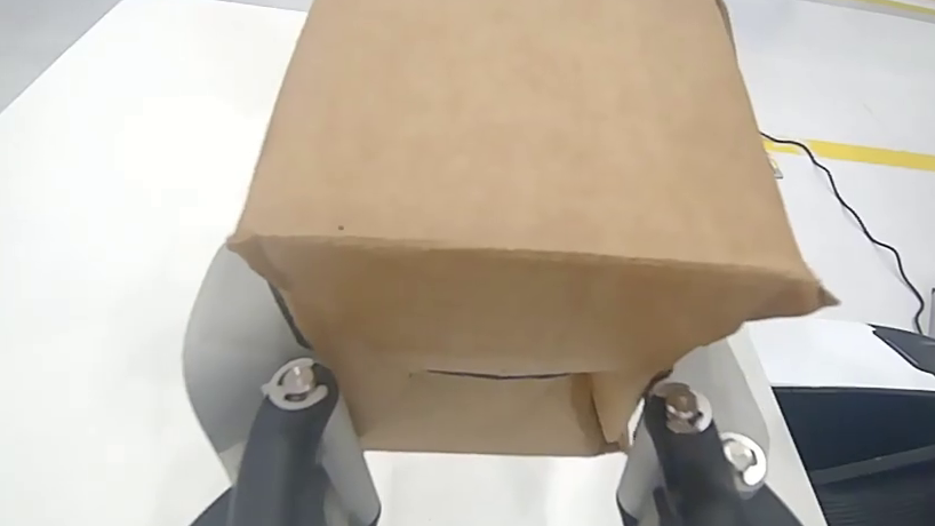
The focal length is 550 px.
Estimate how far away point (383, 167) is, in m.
0.073
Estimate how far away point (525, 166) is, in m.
0.075
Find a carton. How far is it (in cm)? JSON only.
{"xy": [505, 137], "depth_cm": 7.7}
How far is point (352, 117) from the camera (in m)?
0.077
